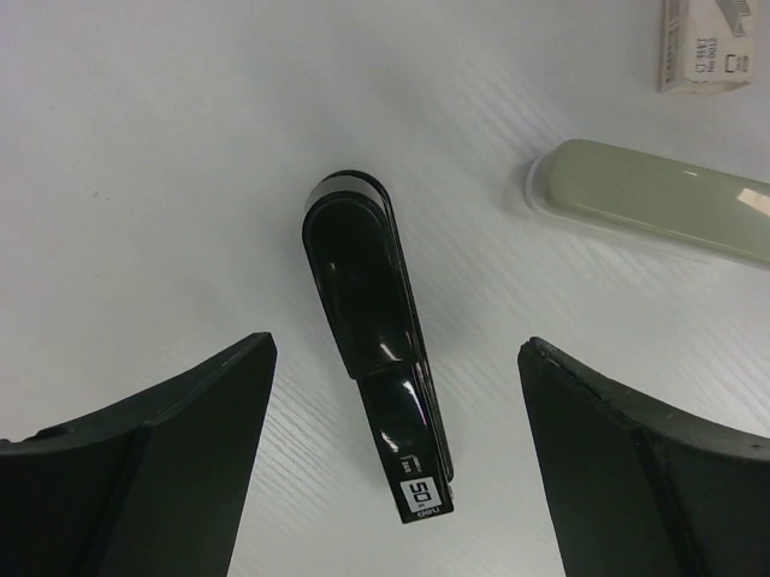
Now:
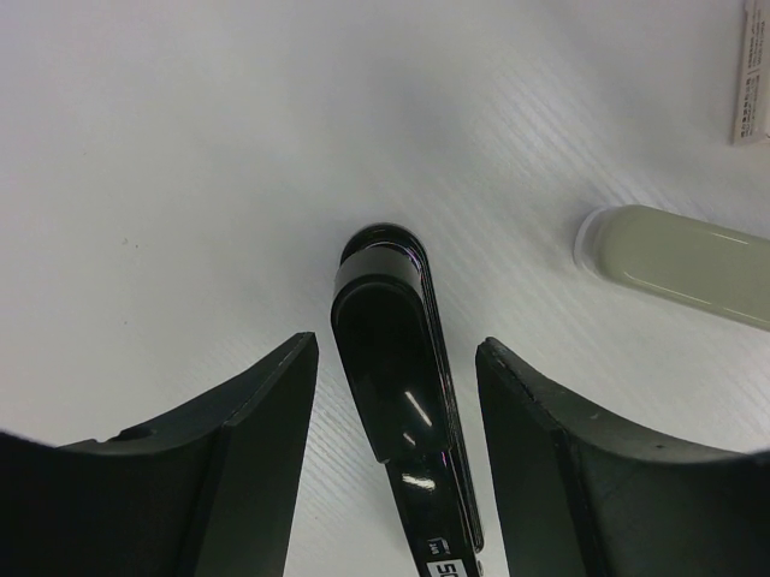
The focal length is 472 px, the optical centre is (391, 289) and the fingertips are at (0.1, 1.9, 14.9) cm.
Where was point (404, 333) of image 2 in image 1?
[372, 246]
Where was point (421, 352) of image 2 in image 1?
[388, 269]
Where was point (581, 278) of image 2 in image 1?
[534, 218]
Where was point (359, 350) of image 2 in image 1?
[328, 263]
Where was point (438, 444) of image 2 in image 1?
[407, 358]
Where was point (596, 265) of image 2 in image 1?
[545, 198]
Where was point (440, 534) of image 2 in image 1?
[412, 451]
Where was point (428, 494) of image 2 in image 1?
[400, 410]
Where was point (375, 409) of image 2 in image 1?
[346, 322]
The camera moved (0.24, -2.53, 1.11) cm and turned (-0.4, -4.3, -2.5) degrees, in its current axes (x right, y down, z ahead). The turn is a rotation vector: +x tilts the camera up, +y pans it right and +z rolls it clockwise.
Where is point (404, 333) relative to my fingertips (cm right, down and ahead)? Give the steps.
Same point in image 1: (372, 246)
Lens distortion: small
Corrected for the turn = (372, 246) rotated by (0.4, 4.3, 2.5) degrees = (409, 243)
Shift in y = 243 - 333 = -90 px
Pixels from centre = 243 - 289 = -46 px
Depth = (focal length * move down - pixels from centre * move ahead) / shift = (472 * (-2.53) - (-46) * 1.11) / (-90) = (-1194.16 - (-51.06)) / (-90) = -1143.1 / (-90) = 12.7 cm
Right of the camera = (x - centre x) * depth / focal length = (404 - 391) * 12.7 / 472 = 0.3 cm
Down from the camera = (y - centre y) * depth / focal length = (333 - 289) * 12.7 / 472 = 1.2 cm
From the fingertips = (right, down, depth) - fingertips = (0.3, 1.2, 12.7) - (0.1, 1.9, 14.9) = (0.2, -0.7, -2.2) cm
Between the fingers? no
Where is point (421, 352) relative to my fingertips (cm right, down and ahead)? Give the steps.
Same point in image 1: (388, 269)
Lens distortion: small
Corrected for the turn = (388, 269) rotated by (0.4, 4.3, 2.5) degrees = (424, 266)
Shift in y = 266 - 352 = -86 px
Pixels from centre = 266 - 289 = -23 px
Depth = (focal length * move down - pixels from centre * move ahead) / shift = (472 * (-2.53) - (-23) * 1.11) / (-86) = (-1194.16 - (-25.53)) / (-86) = -1168.63 / (-86) = 13.6 cm
Right of the camera = (x - centre x) * depth / focal length = (421 - 391) * 13.6 / 472 = 0.9 cm
Down from the camera = (y - centre y) * depth / focal length = (352 - 289) * 13.6 / 472 = 1.8 cm
From the fingertips = (right, down, depth) - fingertips = (0.9, 1.8, 13.6) - (0.1, 1.9, 14.9) = (0.8, -0.1, -1.3) cm
Between the fingers? maybe
